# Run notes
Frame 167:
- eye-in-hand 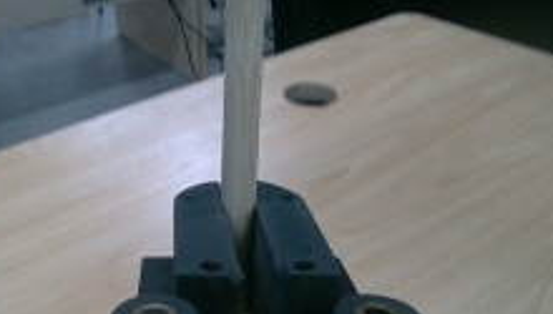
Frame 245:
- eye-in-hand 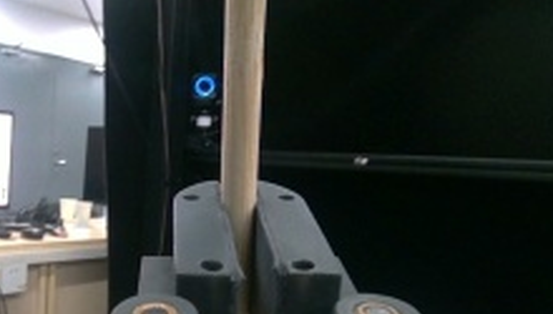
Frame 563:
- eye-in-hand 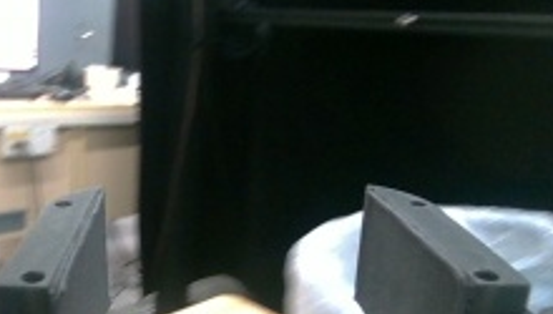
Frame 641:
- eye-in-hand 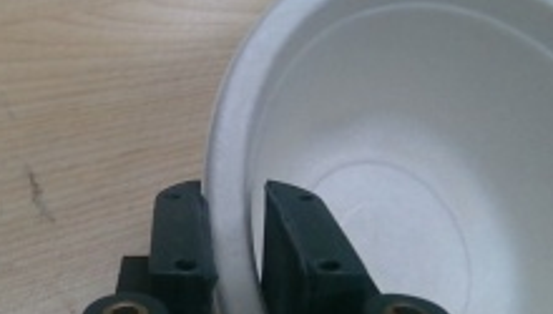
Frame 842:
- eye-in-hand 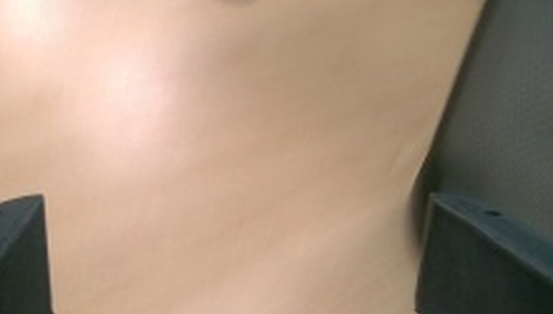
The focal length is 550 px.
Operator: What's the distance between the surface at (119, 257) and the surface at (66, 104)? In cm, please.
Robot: The distance is about 13.7 cm.
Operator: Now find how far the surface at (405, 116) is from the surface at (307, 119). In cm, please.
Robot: My estimate is 7.9 cm.
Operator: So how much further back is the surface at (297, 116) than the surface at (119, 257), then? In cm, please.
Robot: Something like 13.3 cm.
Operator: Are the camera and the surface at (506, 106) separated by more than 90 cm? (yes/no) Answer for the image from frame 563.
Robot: Yes
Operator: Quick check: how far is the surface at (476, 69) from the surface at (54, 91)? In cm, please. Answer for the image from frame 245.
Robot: About 432.2 cm, straight-line.
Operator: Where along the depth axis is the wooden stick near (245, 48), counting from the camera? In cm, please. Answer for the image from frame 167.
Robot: Close to 9.0 cm.
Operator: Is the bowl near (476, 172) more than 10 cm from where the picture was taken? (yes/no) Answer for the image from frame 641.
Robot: Yes
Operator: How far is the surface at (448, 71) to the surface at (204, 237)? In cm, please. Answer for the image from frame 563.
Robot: I'd say 85.8 cm.
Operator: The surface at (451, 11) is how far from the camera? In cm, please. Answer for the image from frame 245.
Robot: Approximately 128.2 cm.
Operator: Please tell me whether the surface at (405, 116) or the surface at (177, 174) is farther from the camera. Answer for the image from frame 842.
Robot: Farther: the surface at (405, 116)
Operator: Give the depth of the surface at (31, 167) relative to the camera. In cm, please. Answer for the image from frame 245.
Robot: 457.4 cm.
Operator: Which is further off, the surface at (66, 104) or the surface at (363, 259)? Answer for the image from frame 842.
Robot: Farther: the surface at (66, 104)
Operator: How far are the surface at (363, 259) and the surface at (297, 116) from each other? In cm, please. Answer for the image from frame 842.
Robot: My estimate is 12.9 cm.
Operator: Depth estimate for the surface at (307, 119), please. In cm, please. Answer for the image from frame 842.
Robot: Close to 39.6 cm.
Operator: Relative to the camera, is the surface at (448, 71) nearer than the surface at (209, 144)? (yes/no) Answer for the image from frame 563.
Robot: Yes
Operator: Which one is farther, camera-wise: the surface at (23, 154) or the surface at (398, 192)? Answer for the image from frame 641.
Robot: The surface at (398, 192) is further.
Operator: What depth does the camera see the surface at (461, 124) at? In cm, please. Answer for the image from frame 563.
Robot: About 130.9 cm from the camera.
